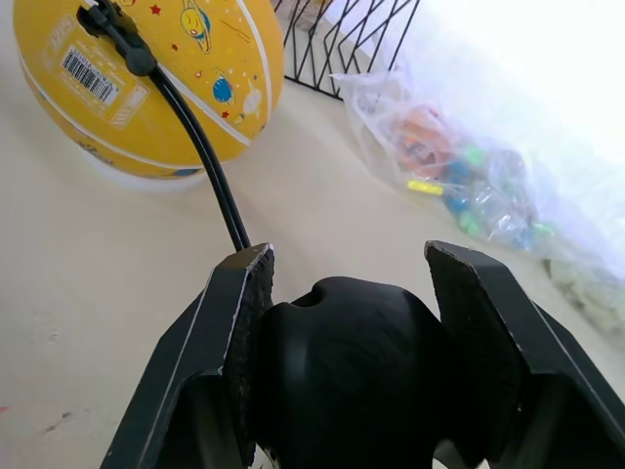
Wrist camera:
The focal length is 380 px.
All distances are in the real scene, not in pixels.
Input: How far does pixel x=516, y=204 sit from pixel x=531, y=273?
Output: 9.2 centimeters
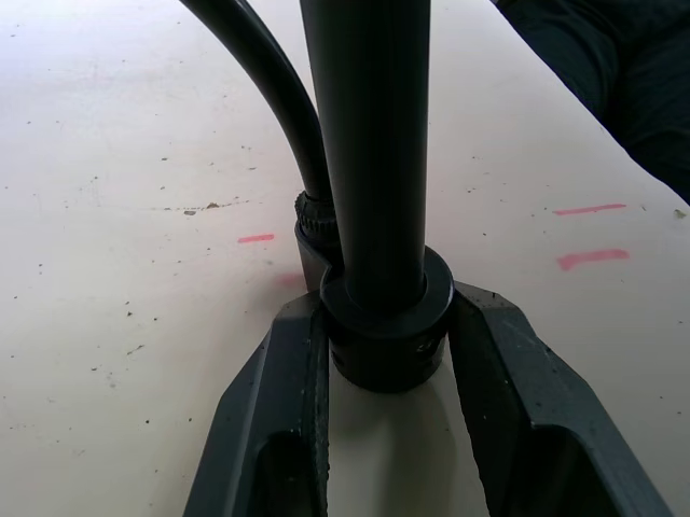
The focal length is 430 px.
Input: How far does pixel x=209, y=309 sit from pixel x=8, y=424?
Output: 5.2 centimeters
